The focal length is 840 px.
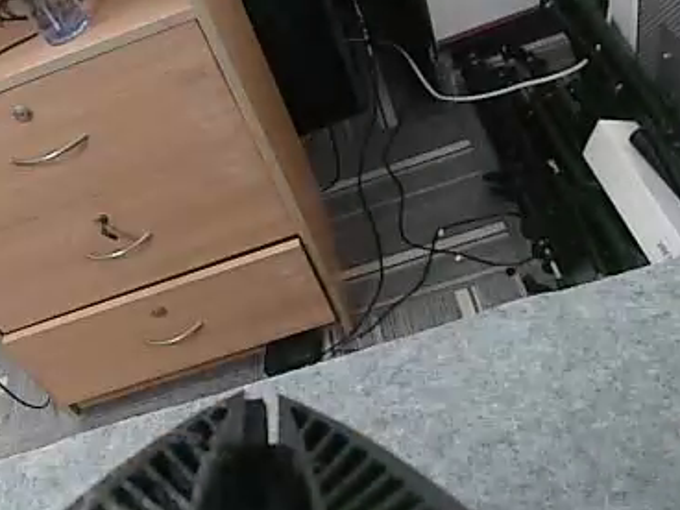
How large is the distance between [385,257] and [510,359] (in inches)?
40.45

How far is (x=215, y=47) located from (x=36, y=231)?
1.224 feet

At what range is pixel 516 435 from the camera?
0.36 meters

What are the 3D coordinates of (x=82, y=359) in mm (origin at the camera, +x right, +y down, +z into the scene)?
(-401, 162, 1294)

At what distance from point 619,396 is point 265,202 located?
813mm

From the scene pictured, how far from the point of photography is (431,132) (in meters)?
1.55

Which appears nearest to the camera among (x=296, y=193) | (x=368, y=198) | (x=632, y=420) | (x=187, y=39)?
(x=632, y=420)

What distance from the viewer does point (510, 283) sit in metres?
1.29

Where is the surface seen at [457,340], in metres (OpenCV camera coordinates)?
(0.056, 0.041, 0.404)

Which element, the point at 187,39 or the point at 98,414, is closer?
the point at 187,39

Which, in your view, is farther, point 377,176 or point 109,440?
point 377,176

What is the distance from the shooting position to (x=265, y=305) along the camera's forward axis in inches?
49.56

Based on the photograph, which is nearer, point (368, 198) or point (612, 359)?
point (612, 359)

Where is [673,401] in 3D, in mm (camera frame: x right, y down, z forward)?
(136, 60, 345)

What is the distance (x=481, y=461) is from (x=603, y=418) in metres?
0.05

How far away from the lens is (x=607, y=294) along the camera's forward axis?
0.39 meters

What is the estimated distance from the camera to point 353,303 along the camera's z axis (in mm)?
1376

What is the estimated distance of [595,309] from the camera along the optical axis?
0.39m

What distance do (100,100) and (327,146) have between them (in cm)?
69.4

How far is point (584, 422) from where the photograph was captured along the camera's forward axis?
354 mm

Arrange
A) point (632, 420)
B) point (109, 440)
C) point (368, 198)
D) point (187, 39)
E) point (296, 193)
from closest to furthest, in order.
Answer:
point (632, 420) → point (109, 440) → point (187, 39) → point (296, 193) → point (368, 198)

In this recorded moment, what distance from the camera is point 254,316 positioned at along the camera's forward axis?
50.14 inches

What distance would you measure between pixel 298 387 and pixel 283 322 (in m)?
0.87
